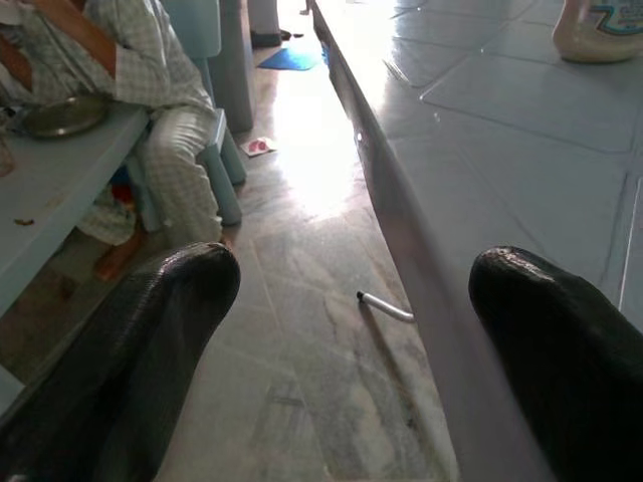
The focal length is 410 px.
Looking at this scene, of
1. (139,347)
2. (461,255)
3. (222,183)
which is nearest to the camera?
(139,347)

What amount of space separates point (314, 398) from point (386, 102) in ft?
2.474

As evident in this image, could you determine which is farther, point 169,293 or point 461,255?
point 461,255

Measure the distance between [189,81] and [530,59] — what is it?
37.15 inches

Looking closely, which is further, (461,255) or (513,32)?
(513,32)

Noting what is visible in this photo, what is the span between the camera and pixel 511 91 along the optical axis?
0.780ft

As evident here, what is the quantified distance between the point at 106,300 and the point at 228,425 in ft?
2.822

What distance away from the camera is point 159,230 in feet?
4.000

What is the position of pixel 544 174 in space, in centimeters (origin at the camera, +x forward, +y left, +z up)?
(16.5, -8.9, 2.7)

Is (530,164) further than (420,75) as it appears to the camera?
No

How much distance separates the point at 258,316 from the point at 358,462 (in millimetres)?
402

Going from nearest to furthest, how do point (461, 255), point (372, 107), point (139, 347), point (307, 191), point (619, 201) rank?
point (139, 347) < point (461, 255) < point (619, 201) < point (372, 107) < point (307, 191)

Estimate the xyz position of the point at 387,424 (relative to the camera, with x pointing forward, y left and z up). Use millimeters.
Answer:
(820, -127, -369)

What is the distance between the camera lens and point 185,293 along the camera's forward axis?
0.079 m

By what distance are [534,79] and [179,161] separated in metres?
0.775

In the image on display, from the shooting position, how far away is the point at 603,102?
220 mm

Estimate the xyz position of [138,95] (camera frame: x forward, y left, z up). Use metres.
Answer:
(0.901, 0.411, 0.321)

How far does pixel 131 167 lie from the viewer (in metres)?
0.983

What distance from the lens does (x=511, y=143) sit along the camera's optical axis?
18.9cm

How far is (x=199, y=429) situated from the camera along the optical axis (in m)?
0.826

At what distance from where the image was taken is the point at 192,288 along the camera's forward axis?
3.26 inches

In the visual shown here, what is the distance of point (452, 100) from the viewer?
0.230 meters

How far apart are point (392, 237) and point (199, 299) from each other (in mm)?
115
